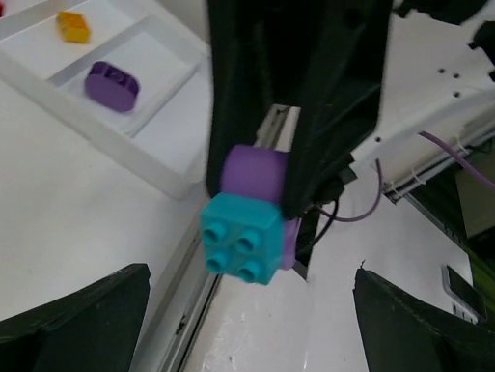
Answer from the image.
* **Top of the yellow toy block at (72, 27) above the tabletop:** 3 cm
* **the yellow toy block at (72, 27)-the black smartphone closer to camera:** the yellow toy block
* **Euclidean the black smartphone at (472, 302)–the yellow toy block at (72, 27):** 91 cm
